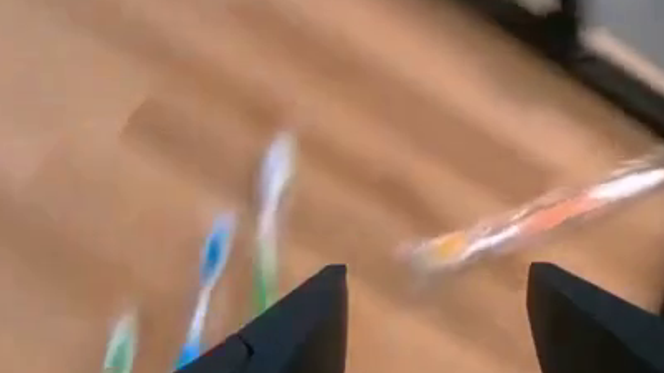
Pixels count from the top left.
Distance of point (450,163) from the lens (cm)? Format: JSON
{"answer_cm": 31.6}
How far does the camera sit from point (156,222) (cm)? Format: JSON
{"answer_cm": 30.7}
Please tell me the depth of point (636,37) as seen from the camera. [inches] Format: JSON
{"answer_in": 47.3}
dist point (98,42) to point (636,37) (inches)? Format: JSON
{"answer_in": 49.6}
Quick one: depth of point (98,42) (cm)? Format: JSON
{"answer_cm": 32.5}
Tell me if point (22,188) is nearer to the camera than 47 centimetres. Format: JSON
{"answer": true}
